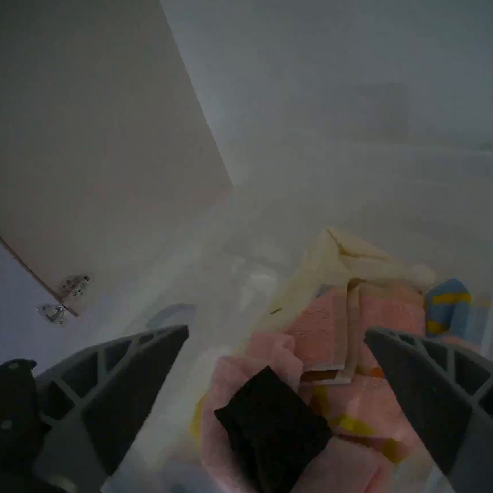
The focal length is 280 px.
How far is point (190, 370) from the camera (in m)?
0.415
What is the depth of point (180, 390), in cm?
39.2
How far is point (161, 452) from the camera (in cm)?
32.7
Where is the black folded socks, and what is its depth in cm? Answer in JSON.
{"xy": [271, 427], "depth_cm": 22.5}
